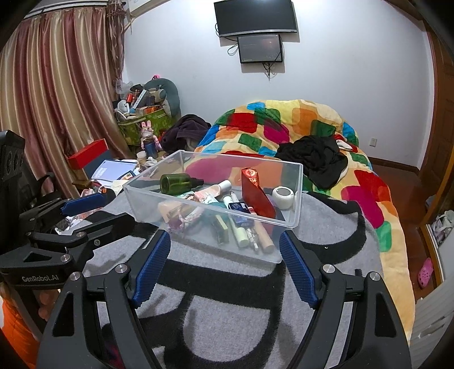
### If the white tape roll slid steadily leftward across the picture while the dark green bottle at [174, 185] stayed put, would their side-to-side gap shrink at first?
yes

### If the dark green bottle at [174, 185] and the white tape roll were packed into a tray keeping their left-to-right order from the photo, which end would the white tape roll go in, right or left?
right

